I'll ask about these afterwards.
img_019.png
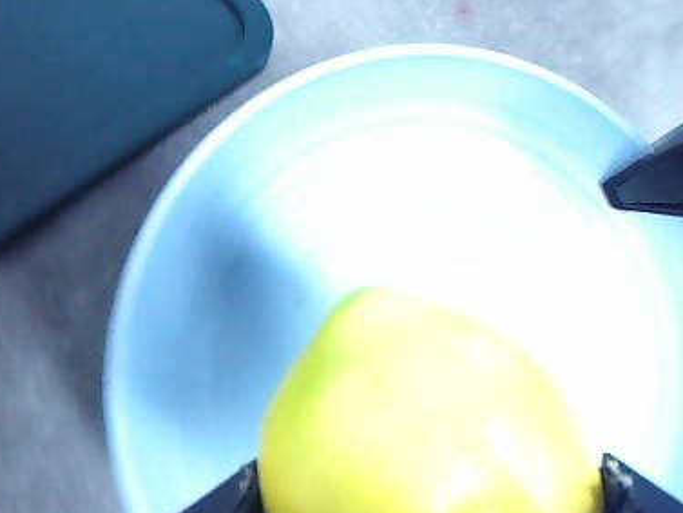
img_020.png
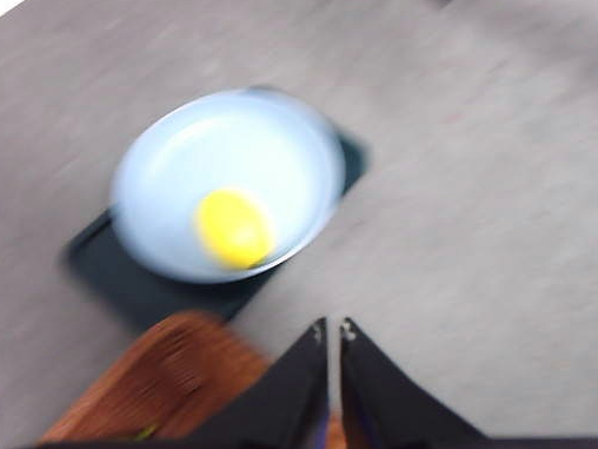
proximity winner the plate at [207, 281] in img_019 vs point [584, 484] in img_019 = Point [584, 484] in img_019
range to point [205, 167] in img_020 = 21.3 inches
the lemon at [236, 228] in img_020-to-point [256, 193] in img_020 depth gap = 2.8 inches
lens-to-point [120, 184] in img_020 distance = 20.0 inches
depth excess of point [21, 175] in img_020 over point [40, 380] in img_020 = 4.5 inches
